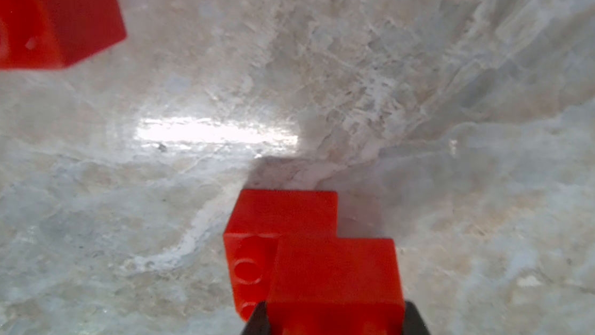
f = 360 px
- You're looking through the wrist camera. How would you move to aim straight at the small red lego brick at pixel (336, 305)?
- Left by 0.3 cm, up by 1.6 cm.
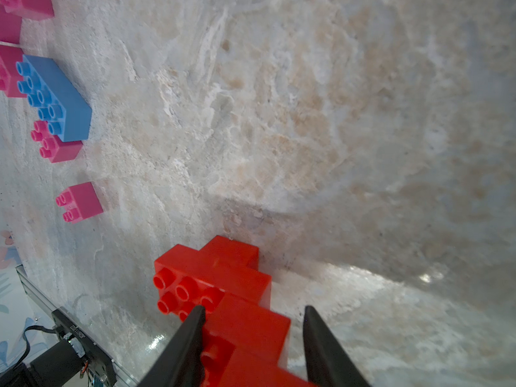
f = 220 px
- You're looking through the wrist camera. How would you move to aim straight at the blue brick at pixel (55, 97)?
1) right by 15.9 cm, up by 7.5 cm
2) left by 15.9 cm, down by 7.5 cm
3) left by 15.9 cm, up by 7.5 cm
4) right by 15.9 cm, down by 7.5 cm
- 3
